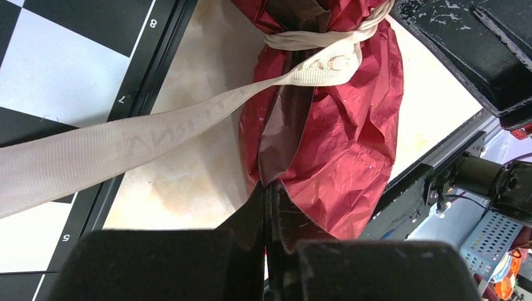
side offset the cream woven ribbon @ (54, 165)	Left: 0.089m.
